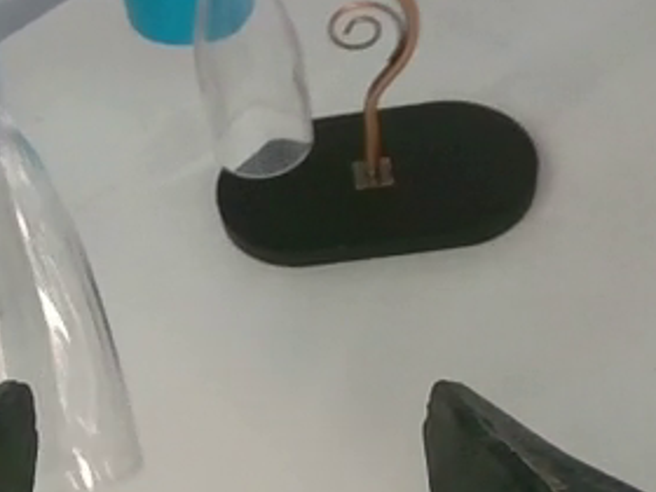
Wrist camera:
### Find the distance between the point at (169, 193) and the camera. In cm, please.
66.8 cm.

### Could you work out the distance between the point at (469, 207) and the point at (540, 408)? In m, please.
0.144 m.

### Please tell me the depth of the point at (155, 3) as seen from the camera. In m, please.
0.479 m.

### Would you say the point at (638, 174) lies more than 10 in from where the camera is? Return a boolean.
True

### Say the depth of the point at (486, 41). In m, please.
0.734 m.

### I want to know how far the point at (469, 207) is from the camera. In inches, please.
24.2 in.

